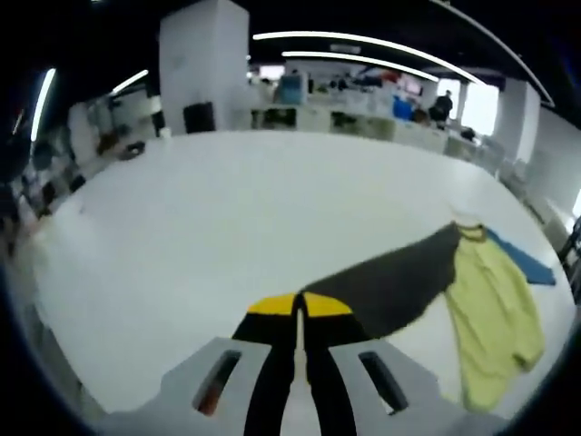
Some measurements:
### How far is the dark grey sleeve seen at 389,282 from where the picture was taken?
It's roughly 10.0 inches from the lens.

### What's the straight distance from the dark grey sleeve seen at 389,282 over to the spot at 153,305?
It comes to 14.3 inches.

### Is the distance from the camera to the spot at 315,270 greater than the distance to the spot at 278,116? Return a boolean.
False

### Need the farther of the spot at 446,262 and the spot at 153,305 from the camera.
The spot at 446,262 is further away.

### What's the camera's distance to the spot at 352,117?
The spot at 352,117 sits about 162.6 inches away.

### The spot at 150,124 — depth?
The depth is 92.2 inches.

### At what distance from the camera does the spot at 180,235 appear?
That's 13.0 inches.

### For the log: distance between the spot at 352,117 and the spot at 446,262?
Roughly 183.1 inches.

